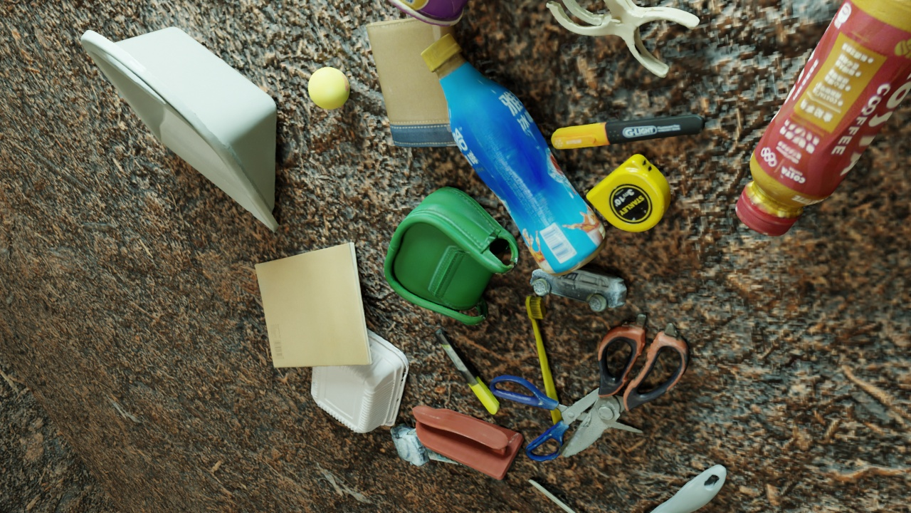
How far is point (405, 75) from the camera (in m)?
0.570
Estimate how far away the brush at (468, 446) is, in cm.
82.5
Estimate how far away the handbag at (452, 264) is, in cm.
65.9
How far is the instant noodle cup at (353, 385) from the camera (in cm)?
90.6
